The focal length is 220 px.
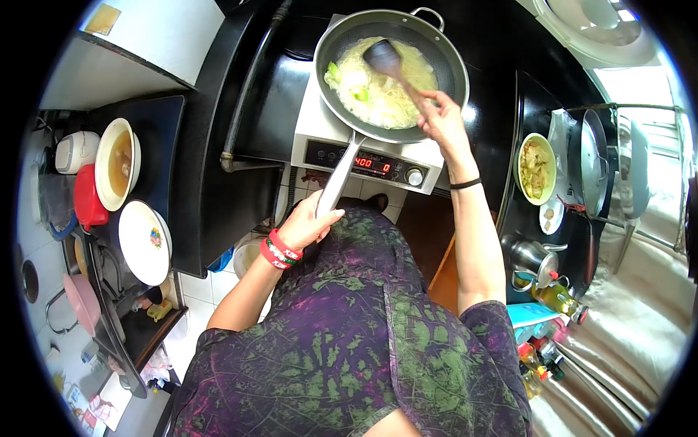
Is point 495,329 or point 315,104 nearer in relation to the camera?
point 495,329

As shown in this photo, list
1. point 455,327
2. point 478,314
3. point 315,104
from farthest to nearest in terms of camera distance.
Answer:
point 315,104, point 478,314, point 455,327

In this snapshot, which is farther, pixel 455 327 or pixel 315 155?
pixel 315 155

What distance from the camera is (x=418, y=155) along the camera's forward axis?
0.60 m

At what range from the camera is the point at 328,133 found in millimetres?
451

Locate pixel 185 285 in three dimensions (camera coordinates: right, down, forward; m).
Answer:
(-1.338, 0.449, 1.264)

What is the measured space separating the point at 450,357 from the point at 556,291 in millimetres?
758

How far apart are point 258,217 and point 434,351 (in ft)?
3.79

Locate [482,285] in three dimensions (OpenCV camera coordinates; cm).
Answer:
(18.5, 9.1, 29.7)

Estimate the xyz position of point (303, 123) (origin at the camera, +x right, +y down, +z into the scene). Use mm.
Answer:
(-125, -221, 438)

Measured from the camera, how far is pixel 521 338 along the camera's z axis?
1.667ft

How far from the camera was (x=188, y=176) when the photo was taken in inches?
15.18

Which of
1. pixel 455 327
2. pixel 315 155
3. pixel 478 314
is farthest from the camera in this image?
pixel 315 155

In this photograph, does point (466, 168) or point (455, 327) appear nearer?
point (455, 327)

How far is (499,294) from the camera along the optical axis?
288 mm

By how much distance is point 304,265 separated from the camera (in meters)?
0.40

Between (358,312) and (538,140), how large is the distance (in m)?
0.64

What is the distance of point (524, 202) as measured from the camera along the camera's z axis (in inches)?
25.41

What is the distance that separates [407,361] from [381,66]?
0.49 metres

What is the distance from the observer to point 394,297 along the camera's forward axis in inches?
9.22

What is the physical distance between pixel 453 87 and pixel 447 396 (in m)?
0.57

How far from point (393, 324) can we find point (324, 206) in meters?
0.23

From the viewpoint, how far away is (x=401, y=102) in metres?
0.45
